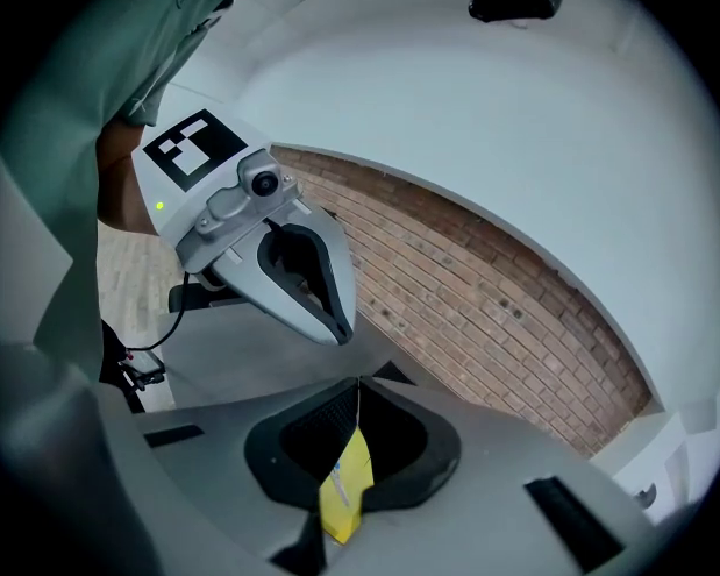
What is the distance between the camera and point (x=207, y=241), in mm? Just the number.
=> 92
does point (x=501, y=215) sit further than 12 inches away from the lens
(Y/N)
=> Y.
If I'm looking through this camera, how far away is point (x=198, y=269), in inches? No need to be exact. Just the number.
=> 4
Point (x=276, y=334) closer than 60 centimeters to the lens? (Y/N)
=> Y.
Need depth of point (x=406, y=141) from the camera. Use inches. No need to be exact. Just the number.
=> 23
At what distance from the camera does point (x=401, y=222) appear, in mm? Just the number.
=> 762
